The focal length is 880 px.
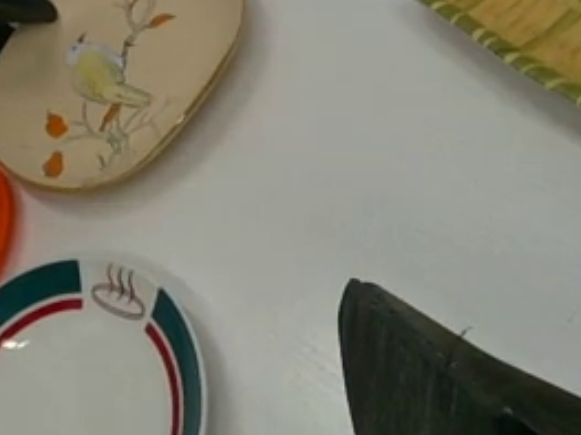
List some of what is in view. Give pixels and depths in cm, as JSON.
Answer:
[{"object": "floral plate", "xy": [122, 69], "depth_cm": 57.1}]

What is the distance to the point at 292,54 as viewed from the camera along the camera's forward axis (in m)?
0.525

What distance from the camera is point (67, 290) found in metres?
0.493

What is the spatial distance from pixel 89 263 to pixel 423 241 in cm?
18.4

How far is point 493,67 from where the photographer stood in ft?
1.525

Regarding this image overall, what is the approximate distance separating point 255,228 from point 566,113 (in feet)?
0.536

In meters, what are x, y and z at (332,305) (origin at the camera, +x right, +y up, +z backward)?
(0.019, -0.043, -0.438)

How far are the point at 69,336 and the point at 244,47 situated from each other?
0.678 feet

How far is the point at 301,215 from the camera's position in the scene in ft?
1.539

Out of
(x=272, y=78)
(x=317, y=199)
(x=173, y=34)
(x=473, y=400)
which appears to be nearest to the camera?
(x=473, y=400)

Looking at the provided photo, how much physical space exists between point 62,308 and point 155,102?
0.142 m

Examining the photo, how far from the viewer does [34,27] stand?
2.012 feet

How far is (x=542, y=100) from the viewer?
0.445 m

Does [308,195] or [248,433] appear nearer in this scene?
[248,433]

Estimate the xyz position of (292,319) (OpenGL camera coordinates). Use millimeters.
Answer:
(0, -50, -442)

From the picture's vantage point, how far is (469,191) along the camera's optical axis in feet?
1.437

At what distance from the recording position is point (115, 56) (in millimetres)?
580

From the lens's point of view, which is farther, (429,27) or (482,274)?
(429,27)
